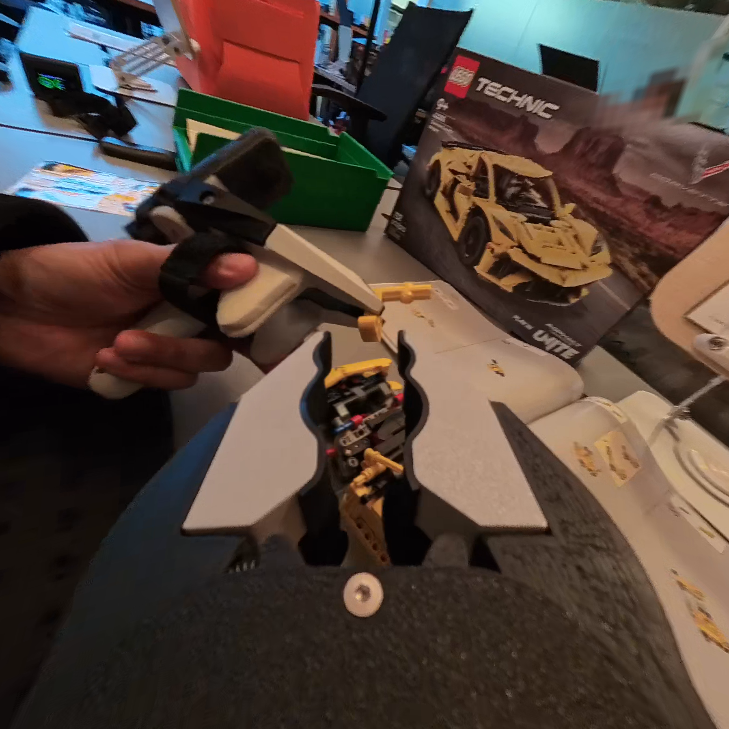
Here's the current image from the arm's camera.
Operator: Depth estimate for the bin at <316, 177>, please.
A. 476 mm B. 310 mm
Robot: A.
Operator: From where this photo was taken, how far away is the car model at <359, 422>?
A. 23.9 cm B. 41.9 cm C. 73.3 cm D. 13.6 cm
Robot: A.
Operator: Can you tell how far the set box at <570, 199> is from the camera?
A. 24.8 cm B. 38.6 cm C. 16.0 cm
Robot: B.
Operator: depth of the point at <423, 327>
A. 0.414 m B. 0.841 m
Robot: A.
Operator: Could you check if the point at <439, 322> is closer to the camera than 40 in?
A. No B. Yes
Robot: B.
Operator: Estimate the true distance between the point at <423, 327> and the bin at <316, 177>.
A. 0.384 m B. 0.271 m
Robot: B.
